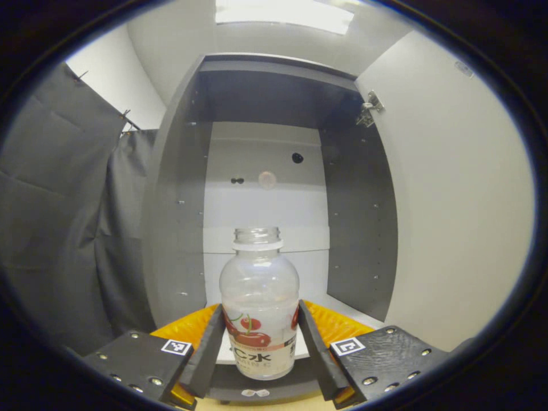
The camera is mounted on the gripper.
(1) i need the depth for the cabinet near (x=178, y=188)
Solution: around 0.262 m
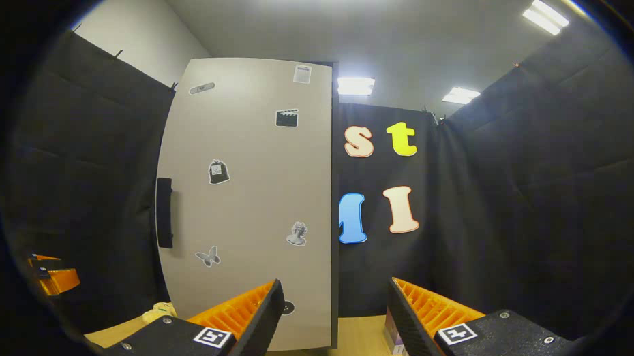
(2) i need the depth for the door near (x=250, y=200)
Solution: around 0.379 m
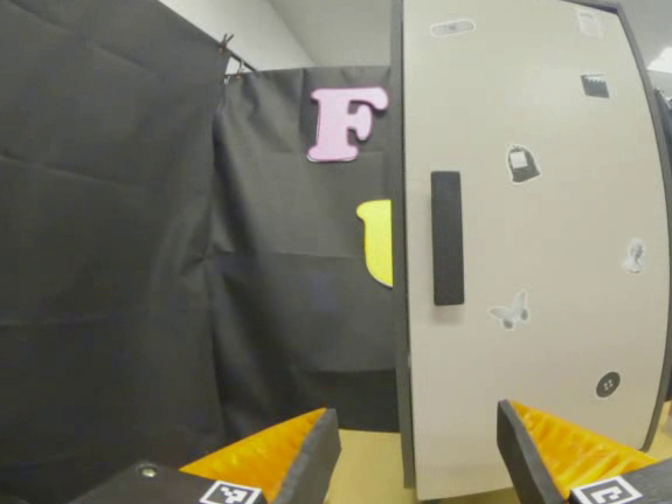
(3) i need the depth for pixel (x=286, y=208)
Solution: around 0.899 m
